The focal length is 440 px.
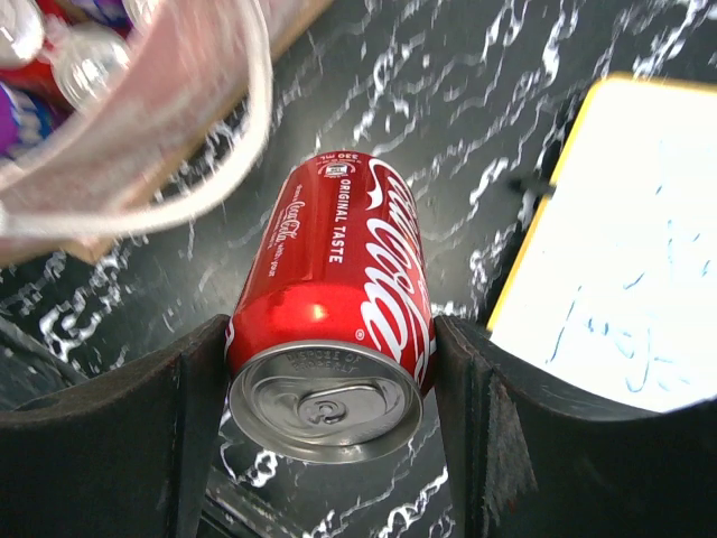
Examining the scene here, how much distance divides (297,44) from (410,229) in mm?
319

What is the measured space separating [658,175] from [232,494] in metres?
0.506

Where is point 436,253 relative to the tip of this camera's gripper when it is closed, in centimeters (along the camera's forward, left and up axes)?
(29.0, -8.5, 3.6)

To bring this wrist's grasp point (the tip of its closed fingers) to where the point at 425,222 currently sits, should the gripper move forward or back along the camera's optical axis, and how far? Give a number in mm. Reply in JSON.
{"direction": "forward", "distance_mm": 285}

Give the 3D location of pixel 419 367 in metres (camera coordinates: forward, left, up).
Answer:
(0.122, -0.017, -0.026)

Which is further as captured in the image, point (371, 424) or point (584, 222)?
point (584, 222)

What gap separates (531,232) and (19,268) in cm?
48.4

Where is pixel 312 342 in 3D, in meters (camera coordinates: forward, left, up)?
(0.108, 0.012, -0.017)

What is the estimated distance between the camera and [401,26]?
407mm

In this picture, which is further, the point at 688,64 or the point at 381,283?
the point at 688,64

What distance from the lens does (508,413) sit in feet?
0.262

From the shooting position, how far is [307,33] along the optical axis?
402mm

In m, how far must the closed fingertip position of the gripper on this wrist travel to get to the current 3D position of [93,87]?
0.260

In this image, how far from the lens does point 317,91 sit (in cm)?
41.0

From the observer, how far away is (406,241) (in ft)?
0.492

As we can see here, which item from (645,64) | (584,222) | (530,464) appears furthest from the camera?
(645,64)

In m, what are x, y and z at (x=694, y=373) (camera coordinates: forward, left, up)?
(0.346, -0.266, -0.080)

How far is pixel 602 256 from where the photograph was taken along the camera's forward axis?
0.384 metres

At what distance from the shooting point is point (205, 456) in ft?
0.360

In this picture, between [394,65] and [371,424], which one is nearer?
[371,424]

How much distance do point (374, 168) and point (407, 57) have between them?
28.4cm

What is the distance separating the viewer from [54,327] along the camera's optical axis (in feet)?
1.379

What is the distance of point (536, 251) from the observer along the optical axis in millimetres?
411

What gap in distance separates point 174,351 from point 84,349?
397mm

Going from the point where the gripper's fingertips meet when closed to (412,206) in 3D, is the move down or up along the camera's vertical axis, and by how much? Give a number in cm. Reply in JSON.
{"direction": "up", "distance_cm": 4.5}

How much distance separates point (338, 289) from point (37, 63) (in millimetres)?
307

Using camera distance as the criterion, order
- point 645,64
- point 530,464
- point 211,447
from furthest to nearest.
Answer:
point 645,64 > point 211,447 > point 530,464
